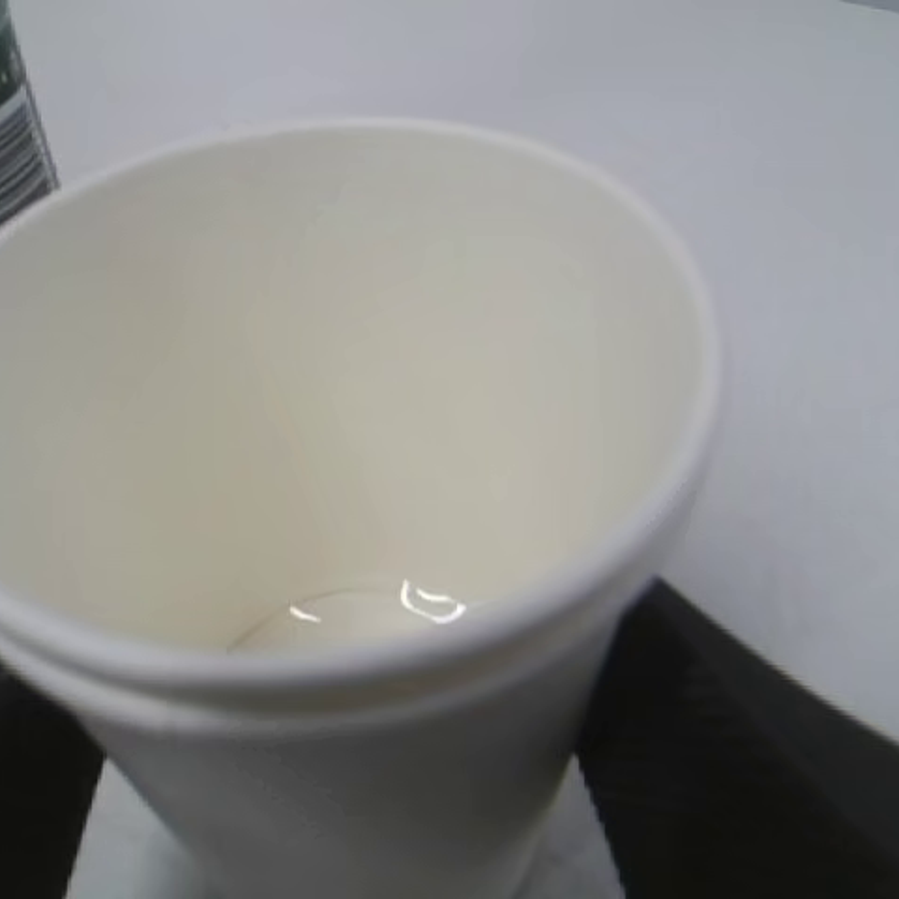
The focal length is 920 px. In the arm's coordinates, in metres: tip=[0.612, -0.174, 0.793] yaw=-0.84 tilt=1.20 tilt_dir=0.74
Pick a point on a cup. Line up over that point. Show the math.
Cup: at (311, 375)
Where the gripper would land: (344, 727)
Gap right in the picture ~ -0.003 m
Gap up in the picture ~ 0.022 m
Picture right, in the arm's axes = (cos(yaw), sin(yaw)) = (cos(-0.84), sin(-0.84)) = (0.667, -0.745)
Picture up, in the arm's axes = (-sin(yaw), cos(yaw)) = (0.745, 0.667)
Move = gap right * picture right + gap up * picture up = -0.003 * (0.667, -0.745) + 0.022 * (0.745, 0.667) = (0.014, 0.017) m
Goal = tip + move = (0.612, -0.174) + (0.014, 0.017) = (0.626, -0.157) m
Distance to move = sqrt(0.014**2 + 0.017**2) = 0.022 m
Lined up already (within 0.02 m)? 0.022 >= 0.02, so no
